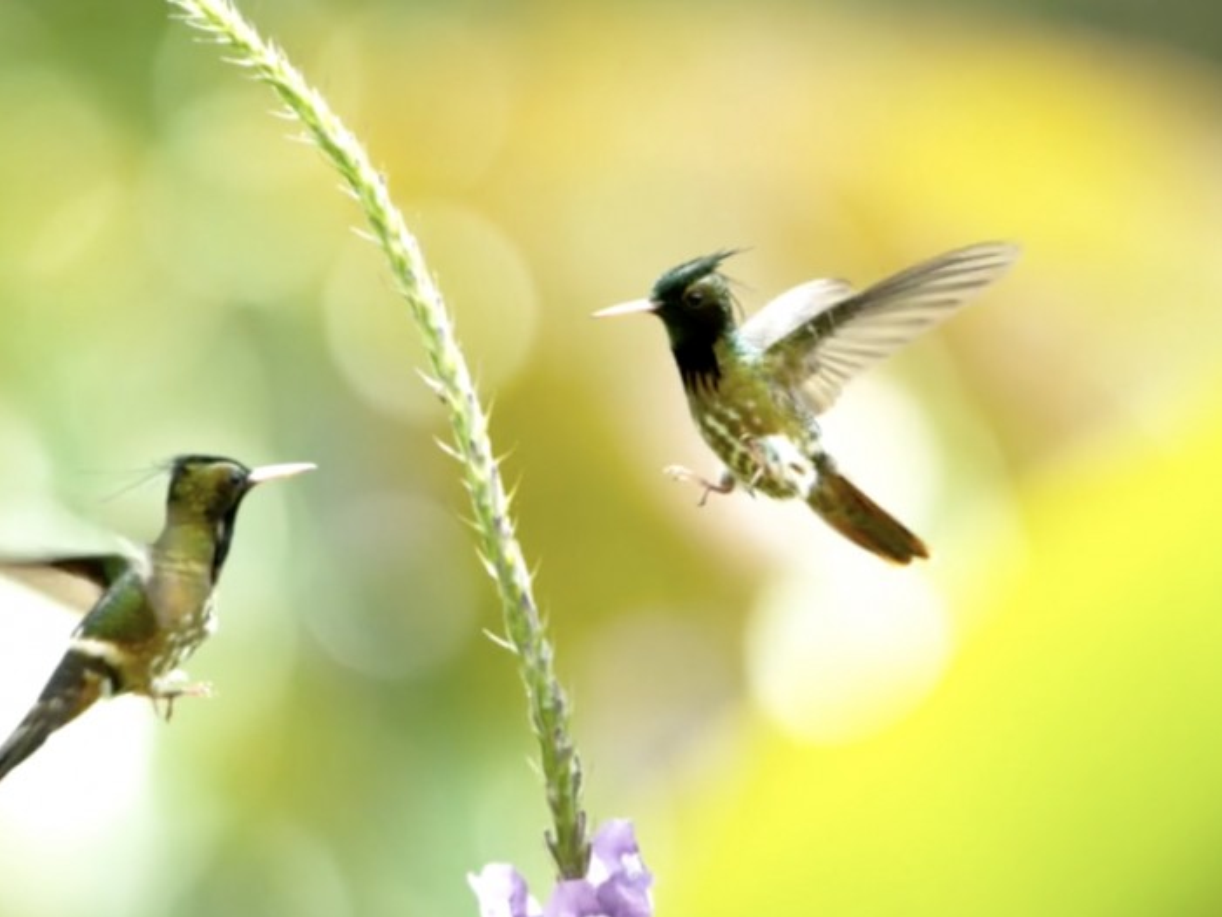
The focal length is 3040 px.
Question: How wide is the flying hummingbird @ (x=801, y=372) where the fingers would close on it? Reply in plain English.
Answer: From the image, the width of the flying hummingbird @ (x=801, y=372) is estimated at 6.5 cm.

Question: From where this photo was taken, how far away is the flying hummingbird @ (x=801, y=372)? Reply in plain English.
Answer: Looking through the camera, the flying hummingbird @ (x=801, y=372) is about 50.9 cm away.

